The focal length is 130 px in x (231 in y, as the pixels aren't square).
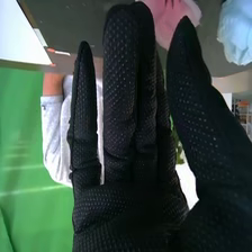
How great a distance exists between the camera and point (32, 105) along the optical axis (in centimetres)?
100.6

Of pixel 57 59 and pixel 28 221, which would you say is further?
pixel 28 221

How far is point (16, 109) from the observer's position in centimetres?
98.2

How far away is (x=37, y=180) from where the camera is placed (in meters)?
1.076

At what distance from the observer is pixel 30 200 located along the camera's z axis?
1.089 metres

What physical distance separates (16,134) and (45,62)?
3.379ft

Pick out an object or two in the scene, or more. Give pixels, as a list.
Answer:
- pink flower (175, 18)

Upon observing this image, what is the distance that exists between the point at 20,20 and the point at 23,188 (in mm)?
1239

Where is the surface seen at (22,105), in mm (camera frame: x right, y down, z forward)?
(-827, -88, 989)

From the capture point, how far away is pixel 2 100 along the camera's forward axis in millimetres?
958

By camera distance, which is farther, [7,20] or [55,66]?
[55,66]

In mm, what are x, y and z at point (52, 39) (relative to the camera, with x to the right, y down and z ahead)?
(-110, -71, 184)

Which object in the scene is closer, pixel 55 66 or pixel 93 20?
pixel 93 20

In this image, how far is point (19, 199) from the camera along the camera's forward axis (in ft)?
3.508

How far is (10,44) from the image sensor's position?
19.6cm

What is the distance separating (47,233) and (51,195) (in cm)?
22.4

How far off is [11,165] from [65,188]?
421 mm

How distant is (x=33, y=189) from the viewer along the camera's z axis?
1078 mm
